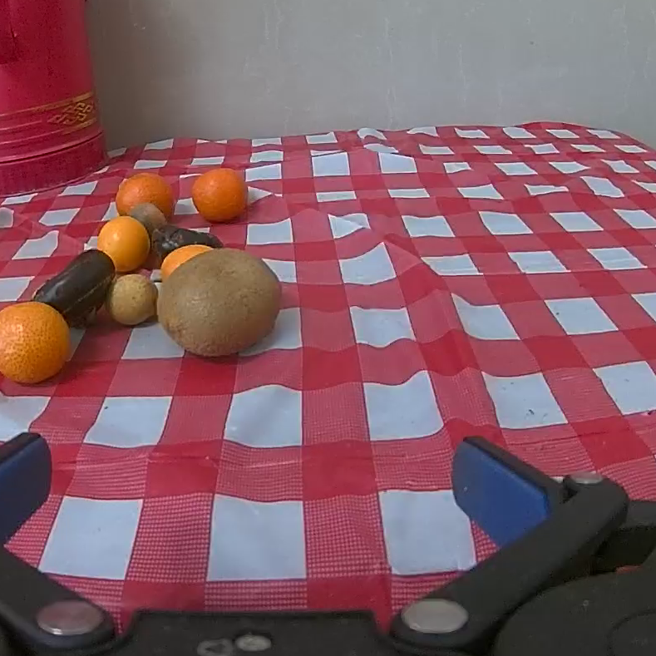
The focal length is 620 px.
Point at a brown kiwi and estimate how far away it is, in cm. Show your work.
Pixel: (218, 303)
Edges: (156, 296), (280, 310)
Apparent size = sqrt((280 - 156)**2 + (310 - 296)**2) = 125 px
Actual size ~ 5.7 cm
Depth = focal length * actual size / apparent size = 620 * 5.7 / 125 = 28.3 cm
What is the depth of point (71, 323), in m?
0.294
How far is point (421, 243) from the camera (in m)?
0.379
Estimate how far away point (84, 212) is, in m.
0.479
